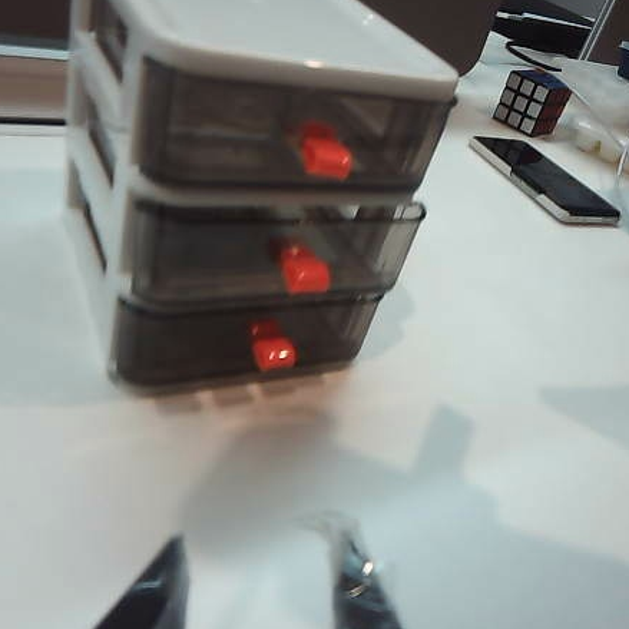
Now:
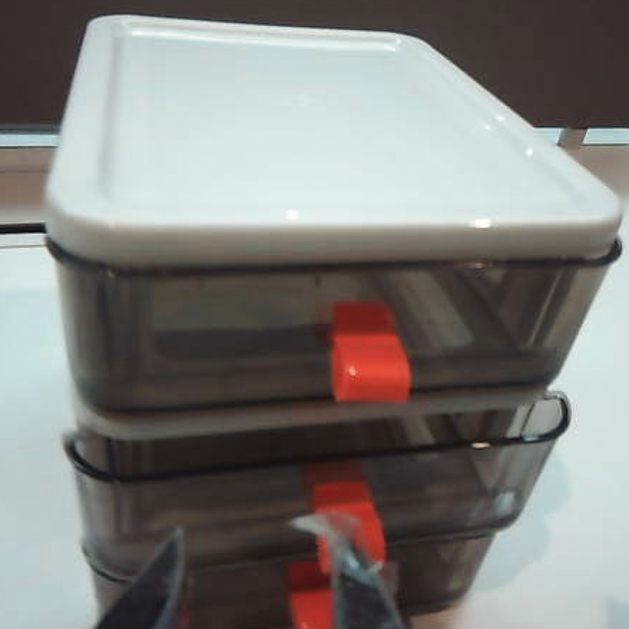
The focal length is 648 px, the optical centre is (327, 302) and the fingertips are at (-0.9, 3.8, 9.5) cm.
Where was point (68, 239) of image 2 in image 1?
[156, 52]
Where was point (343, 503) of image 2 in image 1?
[298, 256]
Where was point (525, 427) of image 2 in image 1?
[402, 215]
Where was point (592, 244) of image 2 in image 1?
[442, 94]
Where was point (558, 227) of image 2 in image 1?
[424, 81]
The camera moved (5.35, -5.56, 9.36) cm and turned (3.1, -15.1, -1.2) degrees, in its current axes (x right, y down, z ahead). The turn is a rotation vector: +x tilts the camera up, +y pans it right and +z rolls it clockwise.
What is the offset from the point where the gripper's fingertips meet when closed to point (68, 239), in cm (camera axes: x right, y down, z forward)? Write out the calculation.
Same point in image 1: (156, 52)
Lens distortion: small
With the camera's turn undone = (156, 52) rotated by (-3.1, 15.1, 1.2) degrees = (337, 97)
Disparity in x = 337 - 68 = 269 px
Pixels from centre = 337 - 327 = 10 px
Depth = (focal length × move right - pixels from centre × move ahead) / disparity = (648 × 5.35 - 10 × 9.36) / 269 = (3466.8 - 93.6) / 269 = 3373.2 / 269 = 12.5 cm
Right of the camera = (x - centre x) × depth / focal length = (68 - 327) × 12.5 / 648 = -5.0 cm
Down from the camera = (y - centre y) × depth / focal length = (239 - 302) × 12.5 / 648 = -1.2 cm
Offset = (right, down, depth) - fingertips = (-5.0, -1.2, 12.5) - (-0.9, 3.8, 9.5) = (-4.1, -5.0, 3.0) cm
Between the fingers? no
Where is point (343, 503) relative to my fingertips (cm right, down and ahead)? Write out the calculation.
Same point in image 1: (298, 256)
Lens distortion: small
With the camera's turn undone = (298, 256) rotated by (-3.1, 15.1, 1.2) degrees = (472, 292)
Disparity in y = 292 - 503 = -211 px
Pixels from centre = 292 - 302 = -10 px
Depth = (focal length × move down - pixels from centre × move ahead) / disparity = (648 × (-5.56) - (-10) × 9.36) / (-211) = (-3602.88 - (-93.6)) / (-211) = -3509.28 / (-211) = 16.6 cm
Right of the camera = (x - centre x) × depth / focal length = (343 - 327) × 16.6 / 648 = 0.4 cm
Down from the camera = (y - centre y) × depth / focal length = (503 - 302) × 16.6 / 648 = 5.1 cm
Offset = (right, down, depth) - fingertips = (0.4, 5.1, 16.6) - (-0.9, 3.8, 9.5) = (1.3, 1.3, 7.1) cm
Between the fingers? no
